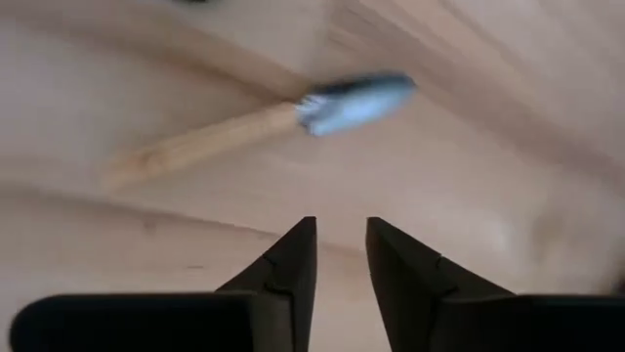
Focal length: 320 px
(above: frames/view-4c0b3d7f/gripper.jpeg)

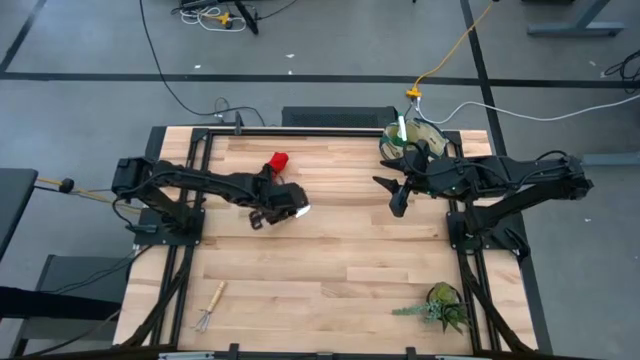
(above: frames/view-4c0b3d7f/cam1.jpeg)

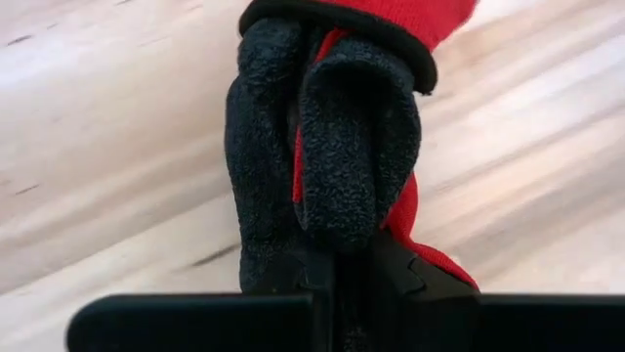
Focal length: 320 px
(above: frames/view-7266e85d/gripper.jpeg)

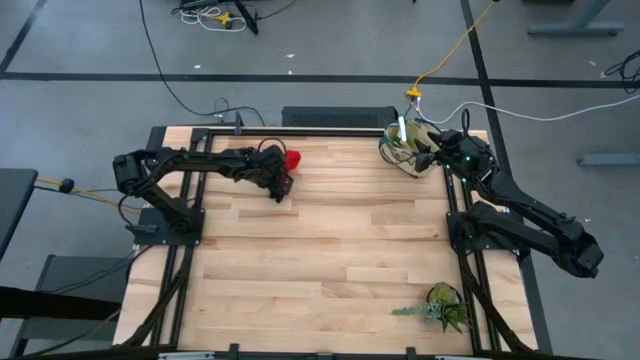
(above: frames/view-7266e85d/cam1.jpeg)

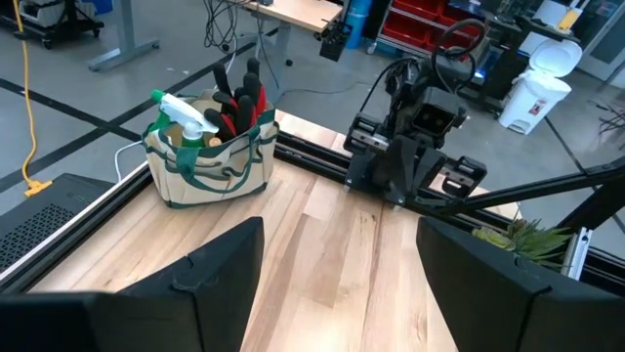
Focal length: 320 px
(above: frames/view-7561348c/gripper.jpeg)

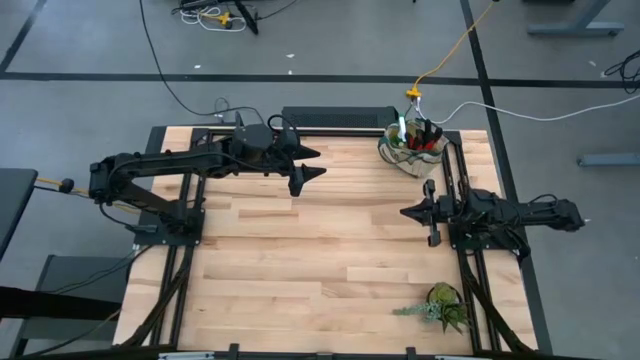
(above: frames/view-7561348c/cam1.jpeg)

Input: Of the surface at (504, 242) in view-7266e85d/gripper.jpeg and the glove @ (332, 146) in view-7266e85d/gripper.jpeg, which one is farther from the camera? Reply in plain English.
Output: The surface at (504, 242) in view-7266e85d/gripper.jpeg is the farther one.
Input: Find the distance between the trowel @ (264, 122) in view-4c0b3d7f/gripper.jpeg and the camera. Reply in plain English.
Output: The depth is 15.7 centimeters.
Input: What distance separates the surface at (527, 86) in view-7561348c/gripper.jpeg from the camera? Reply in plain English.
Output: About 321.4 centimeters.
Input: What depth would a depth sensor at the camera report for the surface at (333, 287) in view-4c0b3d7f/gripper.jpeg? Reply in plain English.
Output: I'd say 23.9 centimeters.
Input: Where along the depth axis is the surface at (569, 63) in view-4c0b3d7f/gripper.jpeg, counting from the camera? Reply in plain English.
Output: Looks like 24.3 centimeters.
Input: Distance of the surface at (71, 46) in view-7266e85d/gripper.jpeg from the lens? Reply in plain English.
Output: Close to 12.4 centimeters.
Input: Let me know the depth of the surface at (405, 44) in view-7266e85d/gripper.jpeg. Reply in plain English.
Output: The depth is 7.4 centimeters.
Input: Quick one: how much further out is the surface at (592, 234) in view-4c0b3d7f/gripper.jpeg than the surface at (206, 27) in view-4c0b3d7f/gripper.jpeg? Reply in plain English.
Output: by 21.5 centimeters
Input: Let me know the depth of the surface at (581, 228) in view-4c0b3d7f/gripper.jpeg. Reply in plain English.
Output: Depth: 34.6 centimeters.
